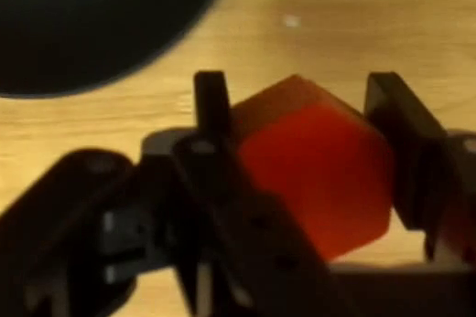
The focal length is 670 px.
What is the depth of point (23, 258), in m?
0.093
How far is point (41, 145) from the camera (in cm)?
32.2
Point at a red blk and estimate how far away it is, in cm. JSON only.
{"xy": [317, 176], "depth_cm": 13.9}
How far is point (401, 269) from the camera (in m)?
0.097
